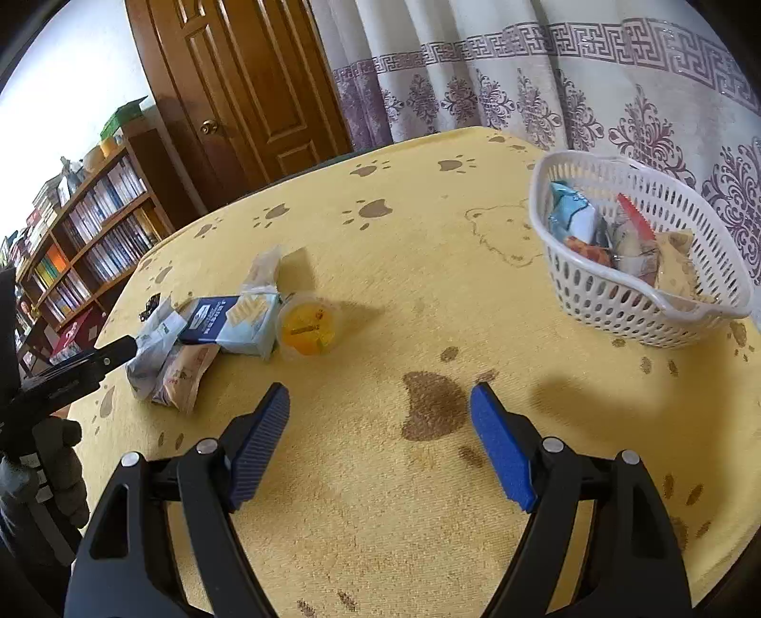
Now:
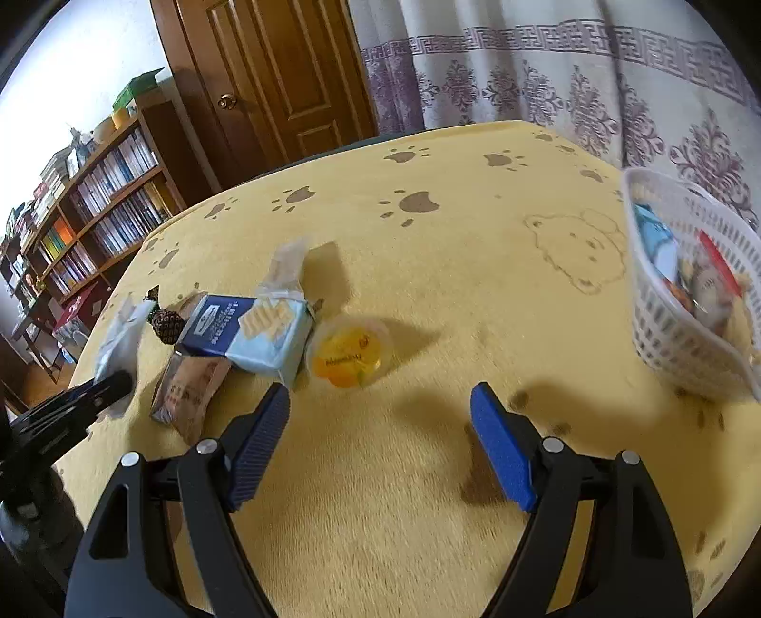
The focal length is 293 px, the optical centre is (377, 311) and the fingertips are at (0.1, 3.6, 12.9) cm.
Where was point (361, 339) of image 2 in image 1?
[317, 312]
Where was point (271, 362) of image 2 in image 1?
[251, 340]
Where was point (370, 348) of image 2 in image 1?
[325, 320]
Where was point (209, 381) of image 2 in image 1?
[202, 362]
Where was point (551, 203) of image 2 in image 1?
[493, 196]
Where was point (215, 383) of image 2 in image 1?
[206, 363]
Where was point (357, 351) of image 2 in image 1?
[315, 322]
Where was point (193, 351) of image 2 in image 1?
[189, 342]
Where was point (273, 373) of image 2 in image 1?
[253, 348]
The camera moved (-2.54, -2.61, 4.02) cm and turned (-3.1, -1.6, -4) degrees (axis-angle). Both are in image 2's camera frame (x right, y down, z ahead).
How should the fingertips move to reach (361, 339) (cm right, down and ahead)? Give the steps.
In image 1: (317, 312)
Lens distortion: small
Without the rotation = (317, 312) rotated by (3.1, 1.6, 4) degrees = (326, 292)
Shift in y = 292 - 339 = -47 px
Pixels from centre = 292 - 311 = -19 px
Depth = (focal length * move down - pixels from centre * move ahead) / shift = (293 * (-2.61) - (-19) * 4.02) / (-47) = (-764.73 - (-76.38)) / (-47) = -688.35 / (-47) = 14.6 cm
Right of the camera = (x - centre x) * depth / focal length = (361 - 377) * 14.6 / 293 = -0.8 cm
Down from the camera = (y - centre y) * depth / focal length = (339 - 311) * 14.6 / 293 = 1.4 cm
From the fingertips = (right, down, depth) - fingertips = (-0.8, 1.4, 14.6) - (0.1, 3.6, 12.9) = (-0.9, -2.2, 1.7) cm
Would closing now pinch that exact spot? no
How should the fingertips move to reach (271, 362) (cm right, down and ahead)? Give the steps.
In image 1: (251, 340)
Lens distortion: small
Without the rotation = (251, 340) rotated by (3.1, 1.6, 4) degrees = (260, 315)
Shift in y = 315 - 362 = -47 px
Pixels from centre = 315 - 311 = 4 px
Depth = (focal length * move down - pixels from centre * move ahead) / shift = (293 * (-2.61) - 4 * 4.02) / (-47) = (-764.73 - 16.08) / (-47) = -780.81 / (-47) = 16.6 cm
Right of the camera: about -6.4 cm
Down from the camera: about 3.1 cm
From the fingertips = (right, down, depth) - fingertips = (-6.4, 3.1, 16.6) - (0.1, 3.6, 12.9) = (-6.5, -0.5, 3.7) cm
Would closing now pinch that exact spot? no
